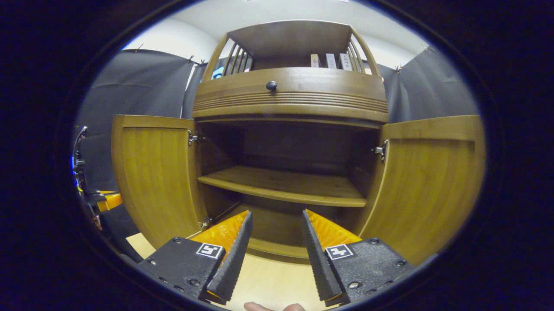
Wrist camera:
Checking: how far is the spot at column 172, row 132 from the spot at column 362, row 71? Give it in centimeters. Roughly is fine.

69 cm

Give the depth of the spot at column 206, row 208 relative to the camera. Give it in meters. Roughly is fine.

0.48 m

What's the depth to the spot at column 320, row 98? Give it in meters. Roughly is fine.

0.27 m

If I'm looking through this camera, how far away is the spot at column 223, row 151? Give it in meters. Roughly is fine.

0.58 m

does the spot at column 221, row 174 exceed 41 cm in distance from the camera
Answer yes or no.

Yes

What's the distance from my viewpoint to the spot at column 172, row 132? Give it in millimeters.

311 mm

